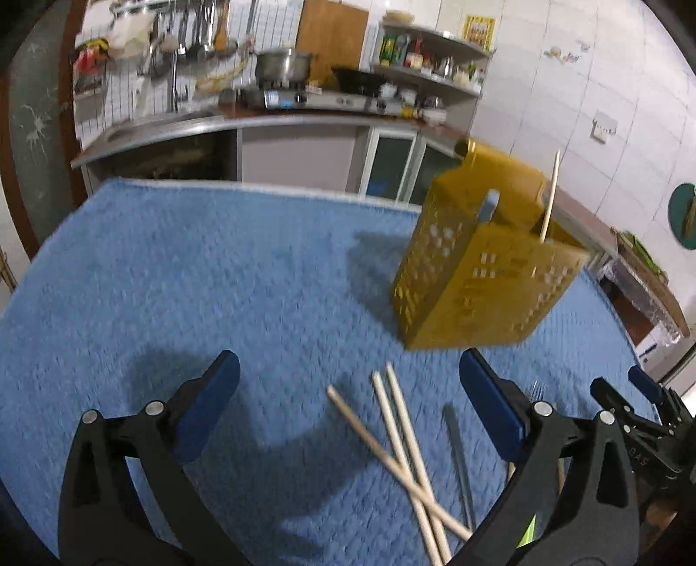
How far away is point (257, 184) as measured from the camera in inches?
39.47

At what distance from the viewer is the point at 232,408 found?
0.528 ft

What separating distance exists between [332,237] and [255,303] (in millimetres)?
135

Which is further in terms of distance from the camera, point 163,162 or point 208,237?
point 163,162

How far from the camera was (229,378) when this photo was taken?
3.85 inches

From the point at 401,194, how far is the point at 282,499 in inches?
60.22

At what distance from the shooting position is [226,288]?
0.776 ft

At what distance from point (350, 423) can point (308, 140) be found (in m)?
1.08

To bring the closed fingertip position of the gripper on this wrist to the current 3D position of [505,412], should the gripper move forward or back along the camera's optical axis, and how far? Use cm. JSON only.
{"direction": "back", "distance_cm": 6.3}

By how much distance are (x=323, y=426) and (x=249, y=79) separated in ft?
5.01

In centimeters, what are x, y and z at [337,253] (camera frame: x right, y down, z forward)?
(-1.1, -2.7, 30.6)

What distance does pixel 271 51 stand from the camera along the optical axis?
2.506 ft

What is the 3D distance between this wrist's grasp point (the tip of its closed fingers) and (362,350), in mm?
93

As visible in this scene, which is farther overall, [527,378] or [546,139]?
[546,139]

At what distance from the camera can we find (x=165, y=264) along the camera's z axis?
0.790 ft

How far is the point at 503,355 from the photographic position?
0.24 m

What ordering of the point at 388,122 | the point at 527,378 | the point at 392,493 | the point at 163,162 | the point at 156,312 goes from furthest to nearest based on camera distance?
1. the point at 388,122
2. the point at 163,162
3. the point at 527,378
4. the point at 156,312
5. the point at 392,493

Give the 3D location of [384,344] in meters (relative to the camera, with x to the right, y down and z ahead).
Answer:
(0.032, 0.058, 0.227)

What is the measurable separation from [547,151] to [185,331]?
1.78m

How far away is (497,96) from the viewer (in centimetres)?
122.7

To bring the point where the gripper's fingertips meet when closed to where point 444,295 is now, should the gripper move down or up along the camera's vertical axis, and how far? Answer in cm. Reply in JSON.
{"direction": "up", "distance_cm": 2.2}

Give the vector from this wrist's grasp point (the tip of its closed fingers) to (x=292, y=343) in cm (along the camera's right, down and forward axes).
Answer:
(-4.5, 1.8, 8.0)

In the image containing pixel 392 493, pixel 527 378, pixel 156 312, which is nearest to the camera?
pixel 392 493

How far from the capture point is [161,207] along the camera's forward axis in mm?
311

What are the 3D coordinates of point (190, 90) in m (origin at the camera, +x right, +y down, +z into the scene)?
(-0.753, -0.895, 0.889)

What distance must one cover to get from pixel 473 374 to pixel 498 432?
30mm

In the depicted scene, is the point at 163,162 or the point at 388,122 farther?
the point at 388,122
